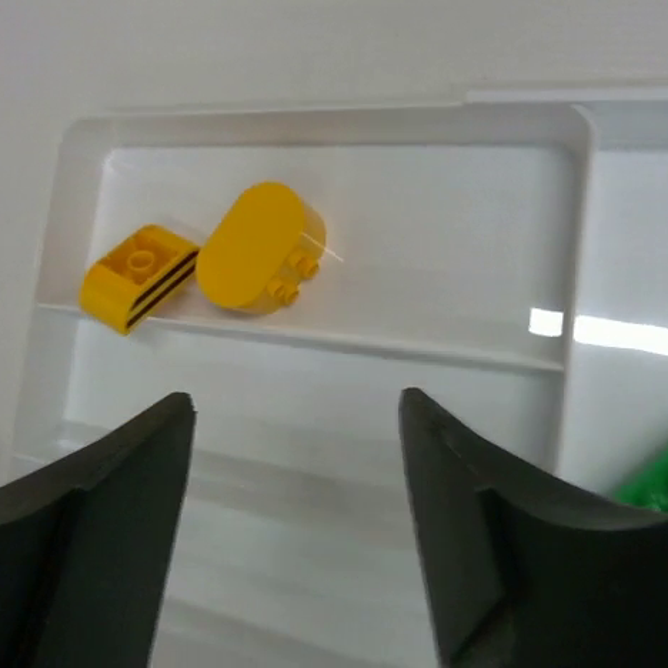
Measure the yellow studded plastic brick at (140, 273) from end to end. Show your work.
Physical size: about 5.8 cm
Edge pixels: (90, 315), (183, 239)
Size in pixels = sqrt((183 - 90)^2 + (315 - 239)^2) = 120 px
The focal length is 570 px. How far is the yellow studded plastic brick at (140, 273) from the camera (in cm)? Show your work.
Depth = focal length * physical size / size in pixels = 570 * 5.8 / 120 = 27.6 cm
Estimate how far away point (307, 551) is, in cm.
26.6
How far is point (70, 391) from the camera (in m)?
0.32
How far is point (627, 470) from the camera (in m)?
0.23
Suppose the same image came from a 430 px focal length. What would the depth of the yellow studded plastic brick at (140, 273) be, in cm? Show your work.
Depth = focal length * physical size / size in pixels = 430 * 5.8 / 120 = 20.8 cm
